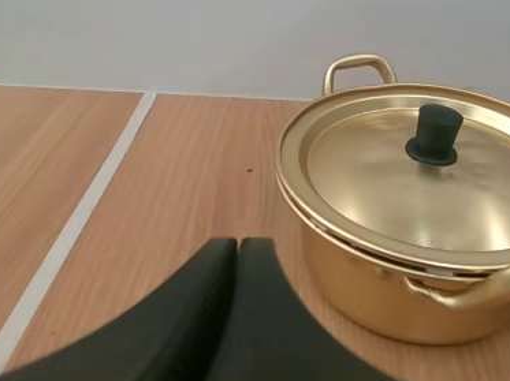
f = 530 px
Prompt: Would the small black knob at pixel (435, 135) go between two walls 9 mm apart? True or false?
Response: false

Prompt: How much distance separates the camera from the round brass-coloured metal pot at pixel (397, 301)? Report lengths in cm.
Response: 24.4 cm

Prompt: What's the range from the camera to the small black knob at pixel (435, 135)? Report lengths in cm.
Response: 26.8 cm

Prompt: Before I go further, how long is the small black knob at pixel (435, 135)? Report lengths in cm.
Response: 3.2 cm

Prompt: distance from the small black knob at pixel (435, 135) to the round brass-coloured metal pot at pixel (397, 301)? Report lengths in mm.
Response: 83 mm

